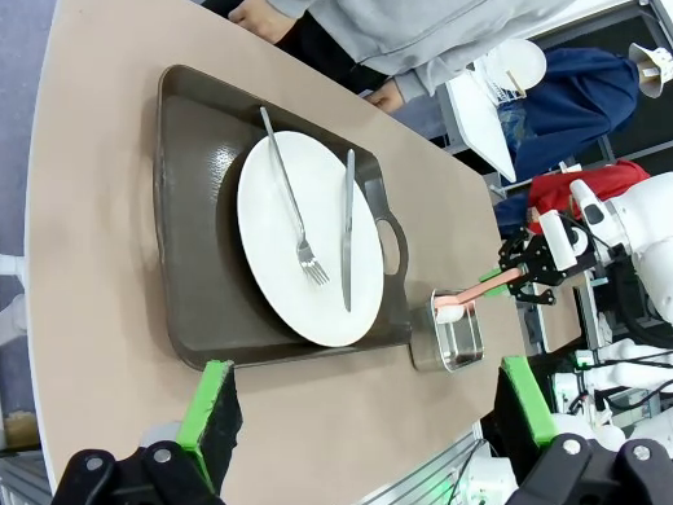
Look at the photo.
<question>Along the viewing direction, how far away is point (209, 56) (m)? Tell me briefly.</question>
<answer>Maybe 0.490 metres.</answer>
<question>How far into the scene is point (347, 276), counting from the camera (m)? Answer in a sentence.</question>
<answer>It's 0.576 metres away.</answer>
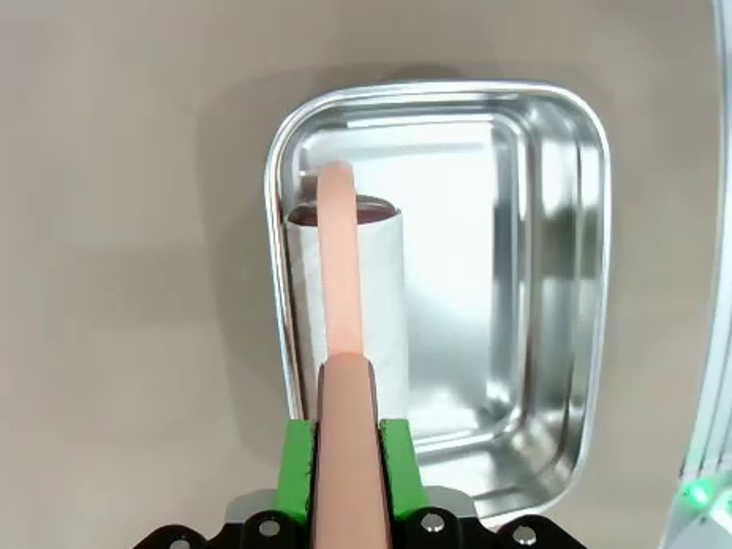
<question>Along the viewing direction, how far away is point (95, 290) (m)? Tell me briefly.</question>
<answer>Maybe 0.235 metres.</answer>
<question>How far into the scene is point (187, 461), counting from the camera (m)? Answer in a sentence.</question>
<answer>It's 0.263 metres away.</answer>
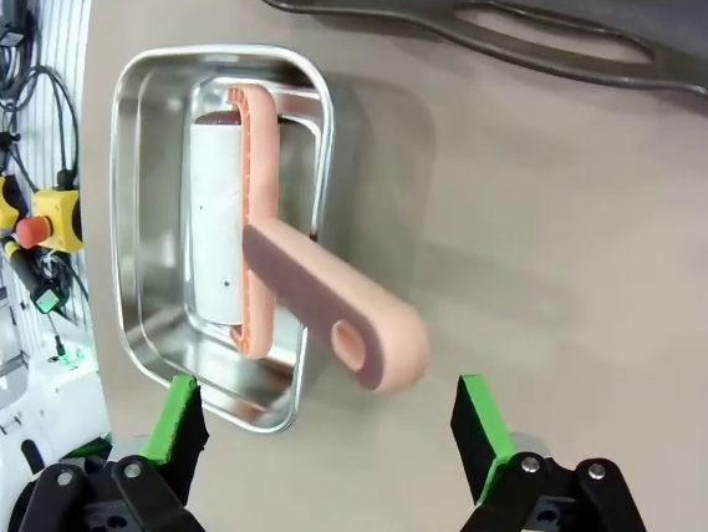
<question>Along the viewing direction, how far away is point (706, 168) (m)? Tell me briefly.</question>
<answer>Maybe 0.153 metres.</answer>
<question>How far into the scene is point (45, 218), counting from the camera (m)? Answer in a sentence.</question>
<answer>It's 0.484 metres away.</answer>
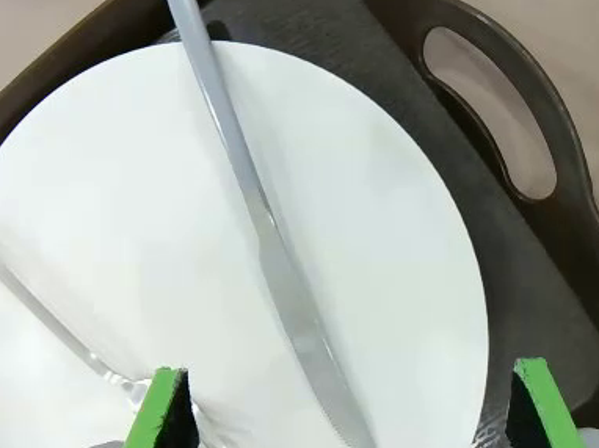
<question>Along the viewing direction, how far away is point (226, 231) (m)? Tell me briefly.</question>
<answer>Maybe 0.235 metres.</answer>
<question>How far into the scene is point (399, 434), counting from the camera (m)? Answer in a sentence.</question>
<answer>It's 0.214 metres away.</answer>
